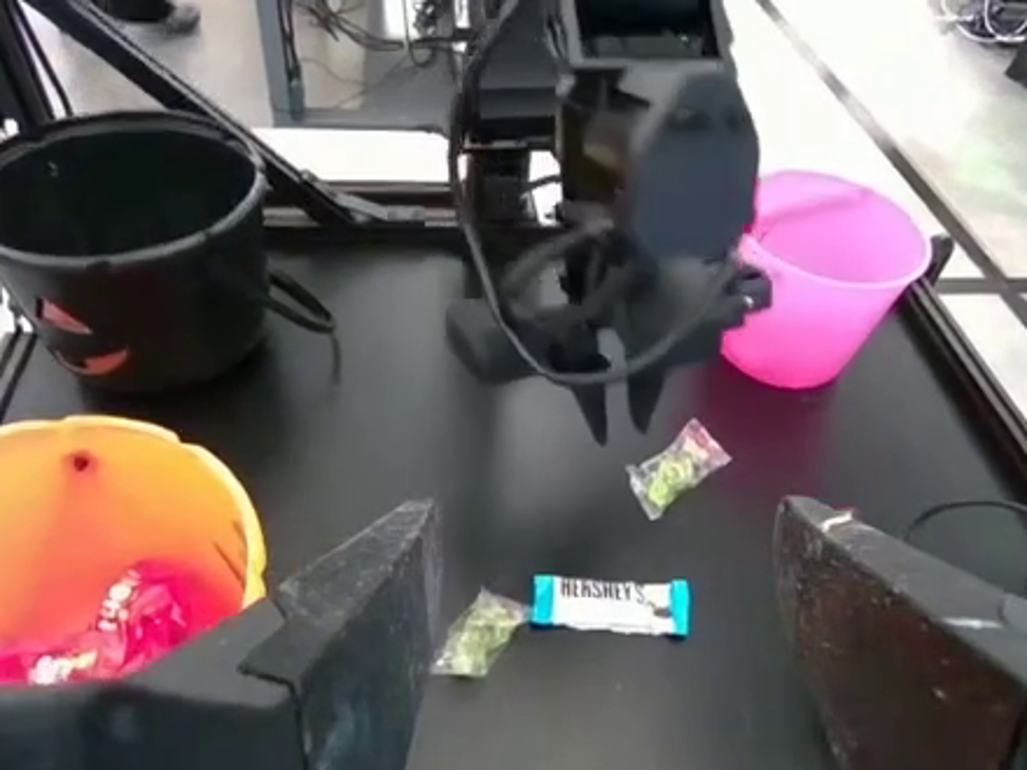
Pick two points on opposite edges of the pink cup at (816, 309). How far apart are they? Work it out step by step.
Actual size ≈ 16.9 cm
Edges: (791, 389), (856, 184)
Apparent size = √((856 - 791)² + (389 - 184)²) = 215 px
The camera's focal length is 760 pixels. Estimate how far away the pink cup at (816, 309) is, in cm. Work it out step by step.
Depth = focal length × actual size / apparent size = 760 × 16.9 / 215 = 59.7 cm
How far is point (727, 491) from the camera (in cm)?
52.1
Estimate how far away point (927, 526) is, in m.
0.518
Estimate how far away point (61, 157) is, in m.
0.509
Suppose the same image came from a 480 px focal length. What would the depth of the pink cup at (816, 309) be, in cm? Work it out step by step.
Depth = focal length × actual size / apparent size = 480 × 16.9 / 215 = 37.7 cm
